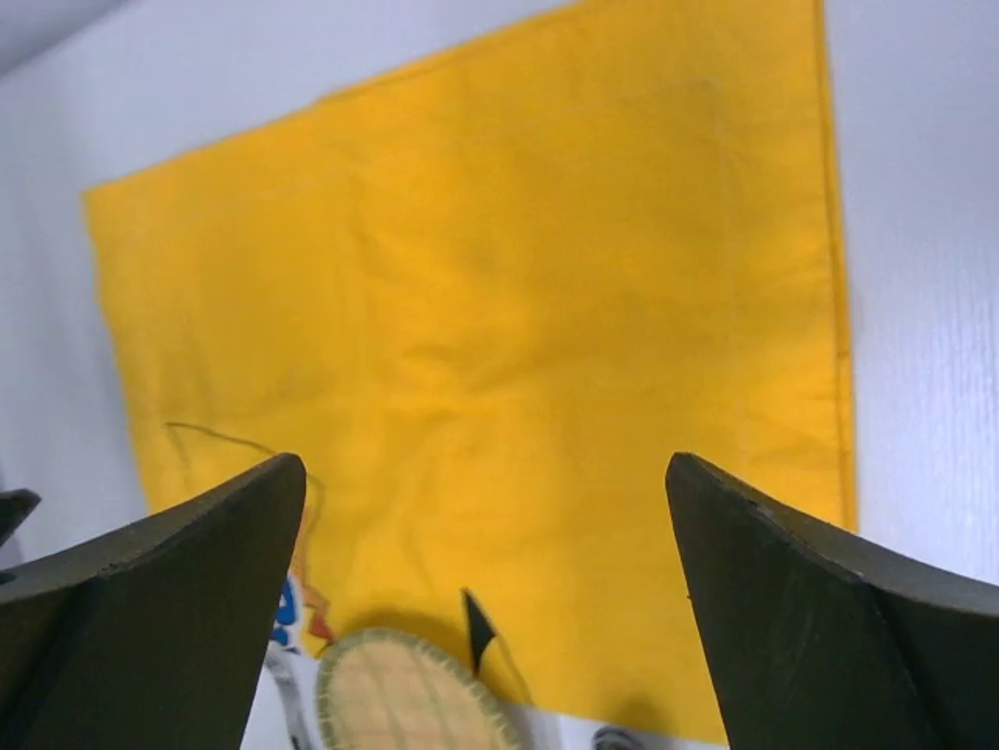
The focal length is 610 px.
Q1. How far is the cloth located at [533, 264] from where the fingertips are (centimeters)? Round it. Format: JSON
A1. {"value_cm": 20}

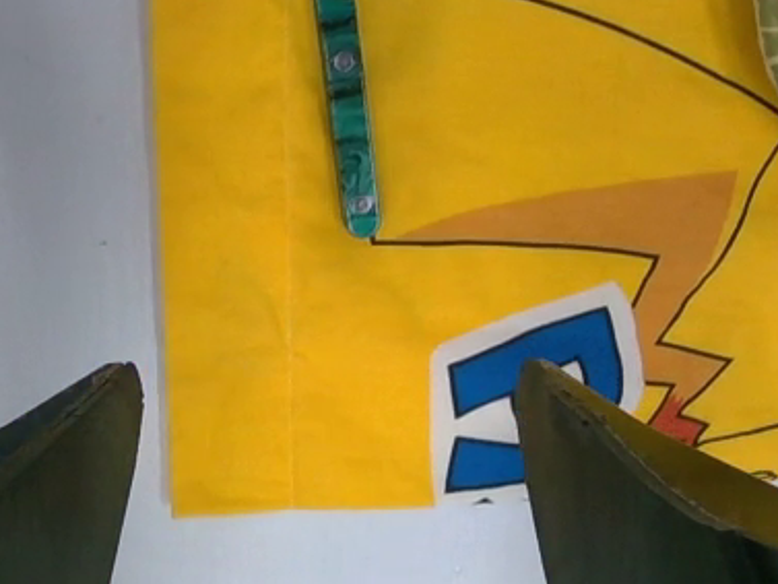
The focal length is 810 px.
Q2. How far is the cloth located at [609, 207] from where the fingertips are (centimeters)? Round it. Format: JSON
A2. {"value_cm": 17}

